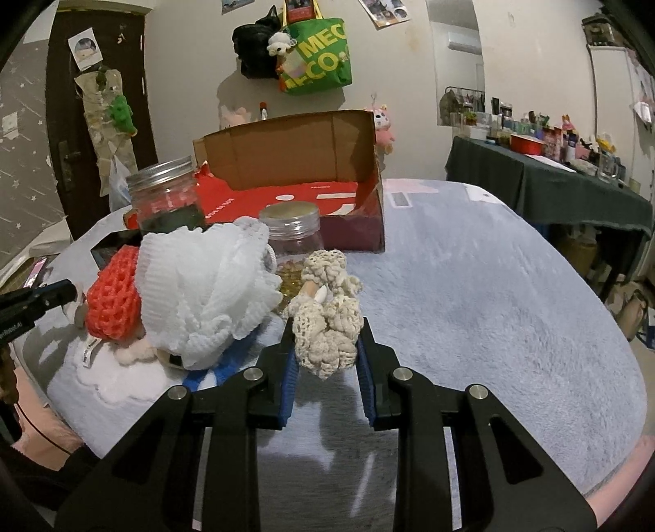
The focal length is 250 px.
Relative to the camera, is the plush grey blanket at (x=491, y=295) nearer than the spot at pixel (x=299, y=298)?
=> nope
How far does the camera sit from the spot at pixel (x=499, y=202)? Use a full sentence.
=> The distance from the camera to the spot at pixel (x=499, y=202) is 35.1 cm.
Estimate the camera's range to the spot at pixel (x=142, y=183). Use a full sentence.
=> Relative to the camera, the spot at pixel (x=142, y=183) sits at a depth of 13.6 cm.
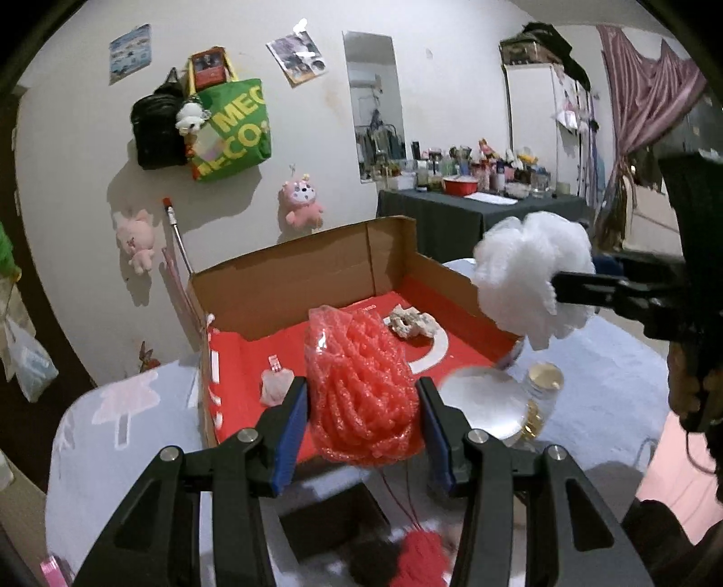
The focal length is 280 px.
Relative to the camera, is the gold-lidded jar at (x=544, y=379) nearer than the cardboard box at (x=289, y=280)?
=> yep
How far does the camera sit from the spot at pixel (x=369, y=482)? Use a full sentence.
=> The distance from the camera to the spot at pixel (x=369, y=482) is 22.2 cm.
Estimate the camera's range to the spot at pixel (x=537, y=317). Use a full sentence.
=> Relative to the camera, the spot at pixel (x=537, y=317) sits at a depth of 14.3 cm.
